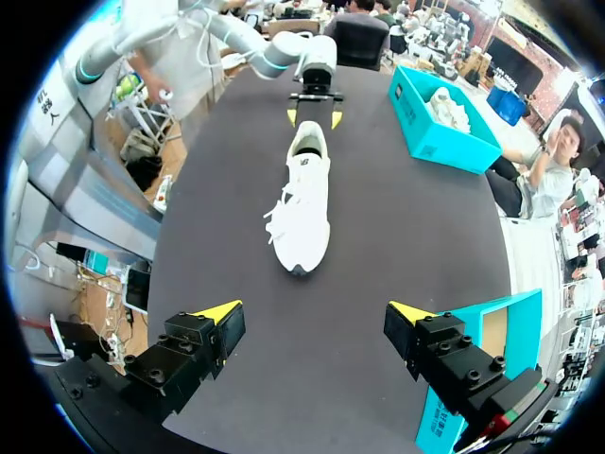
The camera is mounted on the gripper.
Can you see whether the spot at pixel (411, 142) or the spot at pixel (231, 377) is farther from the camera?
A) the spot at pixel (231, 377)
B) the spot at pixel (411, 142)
B
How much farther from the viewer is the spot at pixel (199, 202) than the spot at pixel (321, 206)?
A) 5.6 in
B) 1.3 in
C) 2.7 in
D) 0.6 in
C
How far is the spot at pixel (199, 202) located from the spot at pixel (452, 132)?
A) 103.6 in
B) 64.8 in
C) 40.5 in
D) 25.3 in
D
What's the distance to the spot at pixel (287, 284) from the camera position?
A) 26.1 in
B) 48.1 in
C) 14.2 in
C
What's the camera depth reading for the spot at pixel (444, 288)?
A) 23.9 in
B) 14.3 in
B
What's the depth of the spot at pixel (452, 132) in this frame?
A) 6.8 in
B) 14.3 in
B
